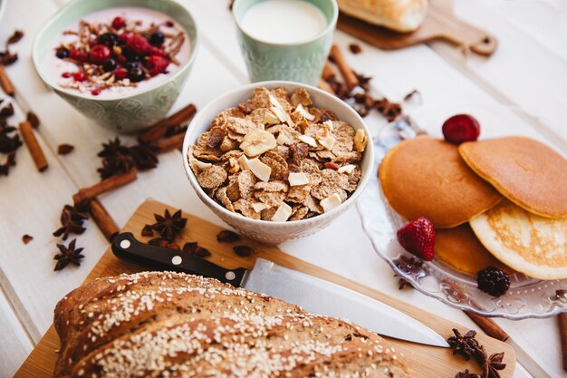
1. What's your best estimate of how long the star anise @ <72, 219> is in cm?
It's about 3.3 cm long.
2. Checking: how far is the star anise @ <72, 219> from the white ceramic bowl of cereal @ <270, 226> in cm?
roughly 16.8 cm
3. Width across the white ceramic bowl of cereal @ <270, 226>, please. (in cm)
I'd put it at 12.5 cm.
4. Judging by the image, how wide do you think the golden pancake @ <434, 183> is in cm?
Probably around 8.7 cm.
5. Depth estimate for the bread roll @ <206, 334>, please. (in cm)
42.4 cm from the camera.
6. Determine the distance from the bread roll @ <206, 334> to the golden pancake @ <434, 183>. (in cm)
Close to 20.6 cm.
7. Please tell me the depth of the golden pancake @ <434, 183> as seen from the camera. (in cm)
It's about 52.3 cm away.
